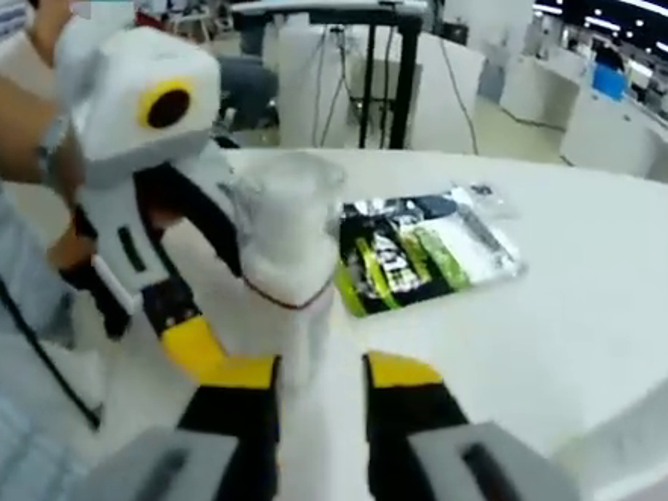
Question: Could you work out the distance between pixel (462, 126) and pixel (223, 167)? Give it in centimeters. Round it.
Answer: 200

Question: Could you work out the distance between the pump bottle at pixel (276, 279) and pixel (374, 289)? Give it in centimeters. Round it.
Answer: 12

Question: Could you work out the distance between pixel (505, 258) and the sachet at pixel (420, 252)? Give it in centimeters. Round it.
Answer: 8

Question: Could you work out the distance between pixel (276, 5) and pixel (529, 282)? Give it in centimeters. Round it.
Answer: 42

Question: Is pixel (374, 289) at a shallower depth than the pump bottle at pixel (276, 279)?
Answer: Nope.

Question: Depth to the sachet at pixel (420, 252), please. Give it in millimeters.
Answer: 245

